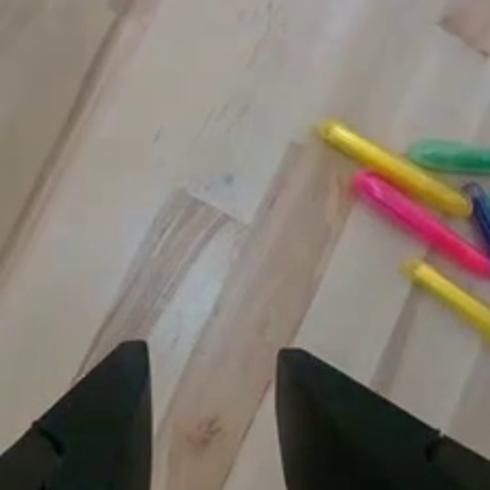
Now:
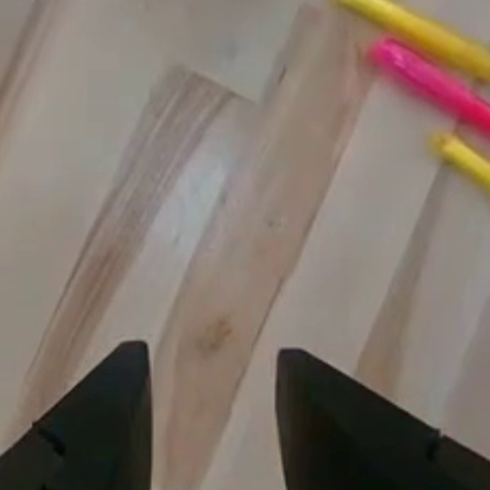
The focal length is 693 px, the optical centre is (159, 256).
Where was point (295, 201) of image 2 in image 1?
[281, 313]
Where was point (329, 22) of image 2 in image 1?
[313, 157]
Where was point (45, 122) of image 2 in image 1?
[63, 235]
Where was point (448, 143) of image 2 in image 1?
[419, 268]
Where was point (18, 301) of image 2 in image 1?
[29, 394]
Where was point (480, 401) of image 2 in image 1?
out of view
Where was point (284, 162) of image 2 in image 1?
[272, 278]
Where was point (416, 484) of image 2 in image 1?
on the gripper
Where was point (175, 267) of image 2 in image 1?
[172, 368]
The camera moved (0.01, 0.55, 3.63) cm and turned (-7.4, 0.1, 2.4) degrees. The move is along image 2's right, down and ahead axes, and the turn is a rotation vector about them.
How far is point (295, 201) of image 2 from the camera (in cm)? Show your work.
In image 1: (281, 313)
Lens distortion: small
With the camera's turn undone = (281, 313) rotated by (7.4, -0.1, -2.4) degrees = (280, 218)
Disparity in y = 218 - 201 = 17 px
Pixels from centre = 218 - 256 = -38 px
Depth = (focal length * move down - pixels from centre * move ahead) / disparity = (693 * 0.55 - (-38) * 3.63) / 17 = (381.15 - (-137.94)) / 17 = 519.09 / 17 = 30.5 cm
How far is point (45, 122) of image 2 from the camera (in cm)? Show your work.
In image 1: (63, 235)
Lens distortion: small
With the camera's turn undone = (63, 235) rotated by (7.4, -0.1, -2.4) degrees = (58, 149)
Disparity in y = 149 - 122 = 27 px
Pixels from centre = 149 - 256 = -107 px
Depth = (focal length * move down - pixels from centre * move ahead) / disparity = (693 * 0.55 - (-107) * 3.63) / 27 = (381.15 - (-388.41)) / 27 = 769.56 / 27 = 28.5 cm
